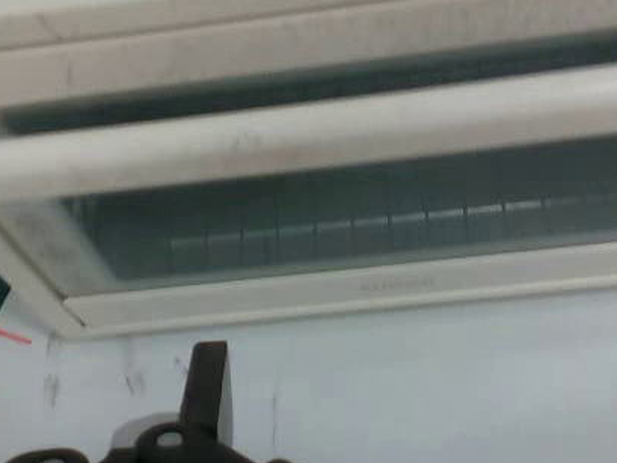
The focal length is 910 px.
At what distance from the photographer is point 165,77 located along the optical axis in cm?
35.7

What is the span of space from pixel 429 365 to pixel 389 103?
0.291 metres

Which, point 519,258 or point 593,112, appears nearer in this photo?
point 593,112

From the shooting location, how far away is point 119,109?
38.6cm

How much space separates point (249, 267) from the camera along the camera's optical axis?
0.579 metres

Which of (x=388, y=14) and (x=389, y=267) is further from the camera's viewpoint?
(x=389, y=267)

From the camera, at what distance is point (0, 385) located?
24.20 inches

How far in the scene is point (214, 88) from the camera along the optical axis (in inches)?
14.74

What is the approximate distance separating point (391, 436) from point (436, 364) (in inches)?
2.19

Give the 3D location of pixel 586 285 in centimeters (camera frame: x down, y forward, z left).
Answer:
(3.3, 56.2, -16.8)

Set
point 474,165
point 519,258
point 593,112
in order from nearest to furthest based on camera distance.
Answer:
point 593,112 → point 519,258 → point 474,165

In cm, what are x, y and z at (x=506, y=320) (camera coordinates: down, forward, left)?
(5.7, 59.1, -12.7)

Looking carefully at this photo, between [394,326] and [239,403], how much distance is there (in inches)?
4.45

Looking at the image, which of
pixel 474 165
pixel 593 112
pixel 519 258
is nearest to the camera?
pixel 593 112

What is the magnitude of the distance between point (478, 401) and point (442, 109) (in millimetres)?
289

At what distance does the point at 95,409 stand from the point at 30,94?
0.964 feet

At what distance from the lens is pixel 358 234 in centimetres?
61.3

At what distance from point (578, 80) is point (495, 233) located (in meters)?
0.278

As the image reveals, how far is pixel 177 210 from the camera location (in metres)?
0.636

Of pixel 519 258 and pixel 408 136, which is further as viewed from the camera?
pixel 519 258

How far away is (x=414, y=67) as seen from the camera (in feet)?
1.219

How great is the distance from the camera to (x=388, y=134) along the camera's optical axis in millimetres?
327

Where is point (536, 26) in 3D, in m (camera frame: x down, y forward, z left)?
(-0.076, 0.344, -0.084)
